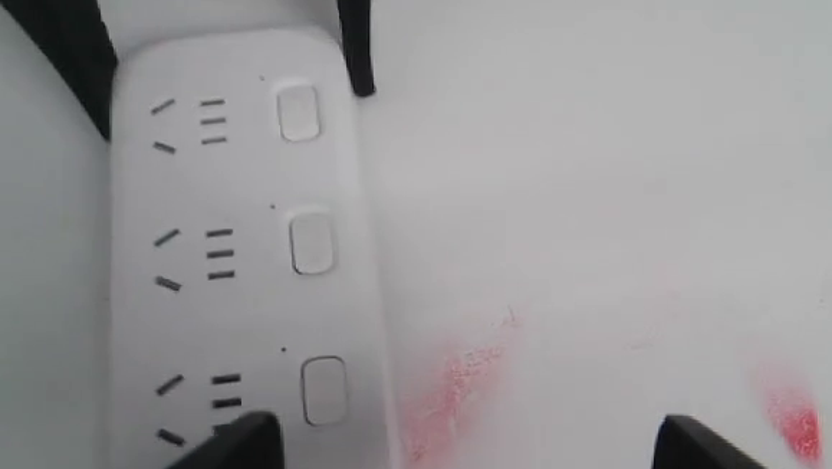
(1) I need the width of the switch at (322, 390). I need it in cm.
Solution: 1.2
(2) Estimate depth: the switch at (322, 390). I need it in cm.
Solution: 18.8
